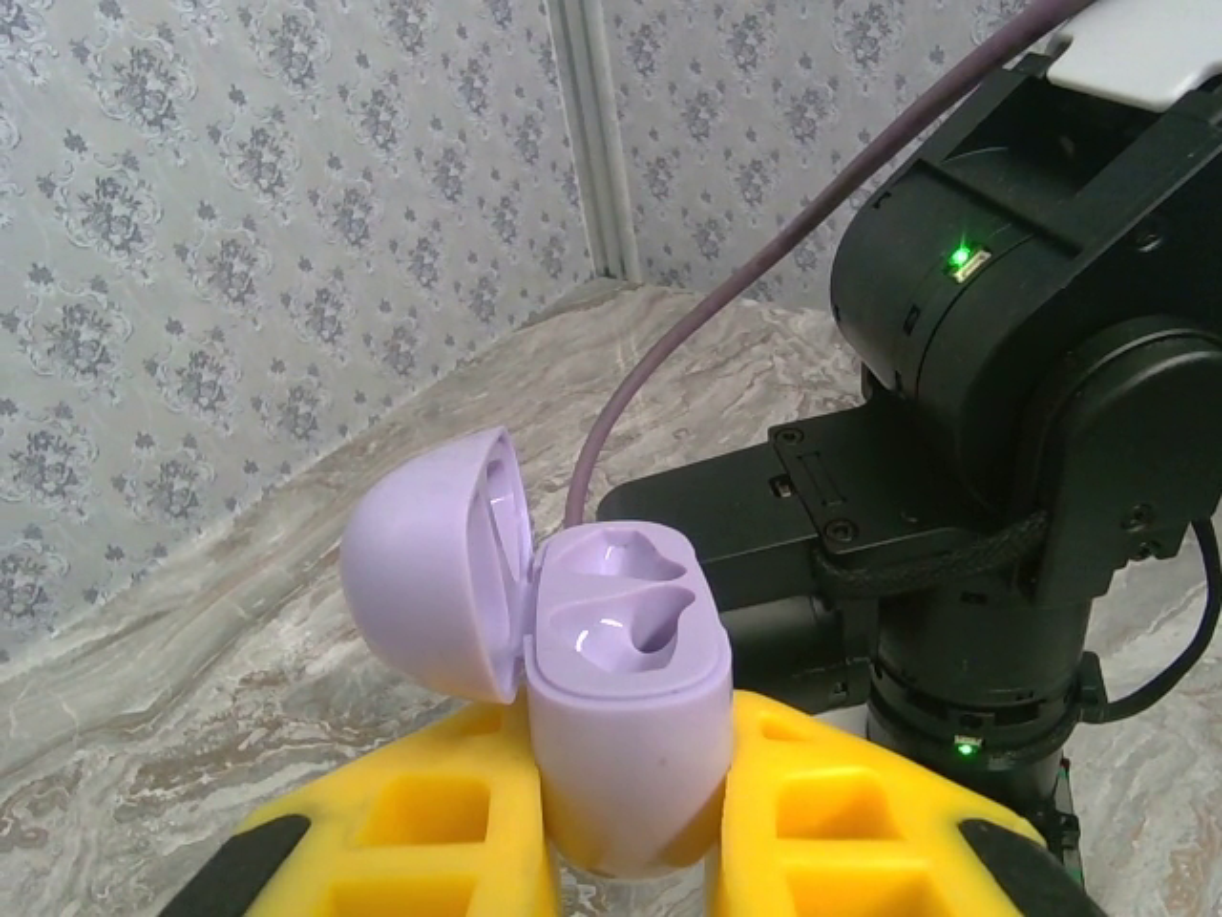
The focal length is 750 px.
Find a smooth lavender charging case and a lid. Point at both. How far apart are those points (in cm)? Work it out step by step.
Smooth lavender charging case: at (600, 619), depth ≈ 7.9 cm
Lid: at (434, 549), depth ≈ 6.8 cm
Offset in the image plane ≈ 1.7 cm
Depth offset = 7.9 - 6.8 = 1.1 cm
Total distance = sqrt(offset in the image plane^2 + depth offset^2) = sqrt(1.7^2 + 1.1^2) = 2.0 cm
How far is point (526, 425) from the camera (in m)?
0.638
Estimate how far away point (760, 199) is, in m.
0.776
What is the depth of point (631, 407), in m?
0.635
